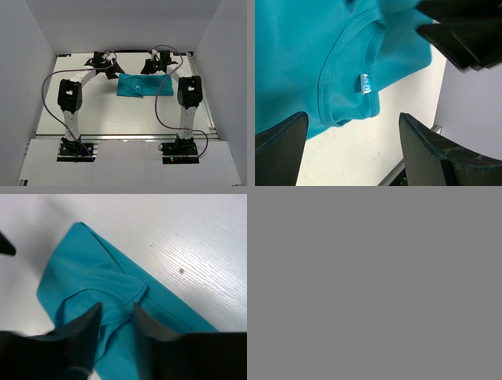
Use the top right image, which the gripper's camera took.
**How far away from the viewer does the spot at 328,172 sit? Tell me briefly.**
It's 13.9 inches away.

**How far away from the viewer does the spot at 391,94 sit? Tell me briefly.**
It's 17.6 inches away.

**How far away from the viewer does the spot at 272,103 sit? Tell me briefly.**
It's 7.6 inches away.

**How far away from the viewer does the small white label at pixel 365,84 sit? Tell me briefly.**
It's 11.5 inches away.

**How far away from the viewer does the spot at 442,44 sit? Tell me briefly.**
It's 10.2 inches away.

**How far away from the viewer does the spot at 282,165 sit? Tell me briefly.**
It's 4.0 inches away.

